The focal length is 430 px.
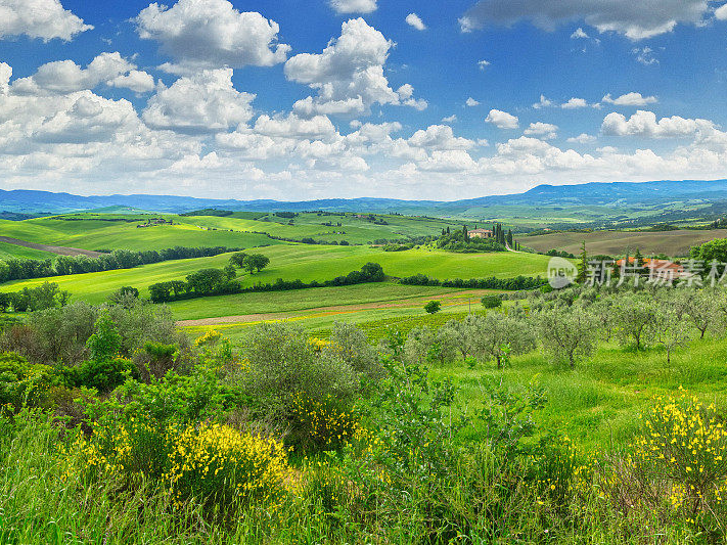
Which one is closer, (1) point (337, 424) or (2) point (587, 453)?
(2) point (587, 453)

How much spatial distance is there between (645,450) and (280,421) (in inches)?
401

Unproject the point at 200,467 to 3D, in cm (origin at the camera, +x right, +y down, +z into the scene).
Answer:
(-304, 366, 798)

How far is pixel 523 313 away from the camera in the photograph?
49.9m

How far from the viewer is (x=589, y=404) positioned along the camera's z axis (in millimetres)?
15497

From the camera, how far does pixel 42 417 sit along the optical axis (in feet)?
34.8

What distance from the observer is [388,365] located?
7.14 meters

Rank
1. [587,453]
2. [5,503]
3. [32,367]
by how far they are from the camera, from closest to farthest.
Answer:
1. [5,503]
2. [587,453]
3. [32,367]

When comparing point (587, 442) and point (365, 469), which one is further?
point (587, 442)

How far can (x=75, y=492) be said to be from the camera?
6.86 metres

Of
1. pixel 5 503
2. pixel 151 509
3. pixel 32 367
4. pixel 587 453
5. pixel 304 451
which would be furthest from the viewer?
pixel 32 367

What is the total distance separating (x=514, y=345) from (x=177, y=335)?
30.7m

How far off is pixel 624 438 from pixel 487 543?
8187mm

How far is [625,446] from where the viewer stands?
9.46 m

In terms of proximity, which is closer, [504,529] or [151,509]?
[504,529]

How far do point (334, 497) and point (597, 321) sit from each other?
23.7 meters

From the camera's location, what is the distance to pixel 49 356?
34.5 meters

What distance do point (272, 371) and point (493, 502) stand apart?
36.3 feet

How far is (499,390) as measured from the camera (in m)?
6.87

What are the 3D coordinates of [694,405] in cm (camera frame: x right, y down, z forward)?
(645, 260, 828)

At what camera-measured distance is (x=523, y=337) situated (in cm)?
3592

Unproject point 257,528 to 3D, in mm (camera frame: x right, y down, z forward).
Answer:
(-1505, 3623, 6036)

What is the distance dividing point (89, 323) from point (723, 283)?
95201 millimetres
